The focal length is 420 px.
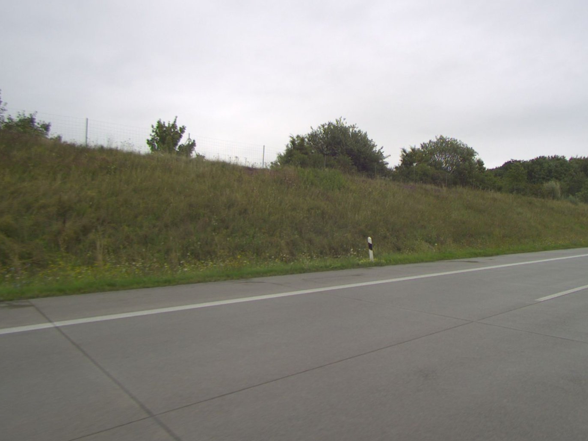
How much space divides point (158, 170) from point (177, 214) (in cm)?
477

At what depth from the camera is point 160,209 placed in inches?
681

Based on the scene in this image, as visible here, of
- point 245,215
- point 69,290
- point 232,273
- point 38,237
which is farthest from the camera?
point 245,215

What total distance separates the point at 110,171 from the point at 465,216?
81.3 ft

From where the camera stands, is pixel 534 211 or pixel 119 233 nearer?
pixel 119 233

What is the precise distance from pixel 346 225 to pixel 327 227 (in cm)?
169

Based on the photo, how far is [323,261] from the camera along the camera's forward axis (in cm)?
1477

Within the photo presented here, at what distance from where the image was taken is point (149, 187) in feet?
60.8

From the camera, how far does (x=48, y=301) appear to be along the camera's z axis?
27.2 ft

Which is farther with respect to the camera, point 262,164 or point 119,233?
point 262,164

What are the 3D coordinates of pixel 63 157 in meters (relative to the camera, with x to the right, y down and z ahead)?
(-9.85, -2.59, 18.82)

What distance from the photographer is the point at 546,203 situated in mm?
50424

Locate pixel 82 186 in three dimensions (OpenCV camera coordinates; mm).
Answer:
(-8292, -1296, 17191)

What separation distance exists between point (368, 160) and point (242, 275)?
28.1m

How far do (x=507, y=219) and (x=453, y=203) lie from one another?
521 centimetres

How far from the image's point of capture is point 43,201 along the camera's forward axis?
48.7ft

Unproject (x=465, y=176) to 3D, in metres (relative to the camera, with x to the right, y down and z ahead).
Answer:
(20.46, -5.11, 49.65)

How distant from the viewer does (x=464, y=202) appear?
121ft

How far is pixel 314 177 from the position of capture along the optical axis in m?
28.4

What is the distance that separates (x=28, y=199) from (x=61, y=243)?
2779mm

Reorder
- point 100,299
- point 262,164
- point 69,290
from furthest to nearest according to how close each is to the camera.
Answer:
point 262,164 > point 69,290 > point 100,299

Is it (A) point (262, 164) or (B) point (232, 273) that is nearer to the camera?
(B) point (232, 273)

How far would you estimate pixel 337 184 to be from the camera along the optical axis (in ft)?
93.0
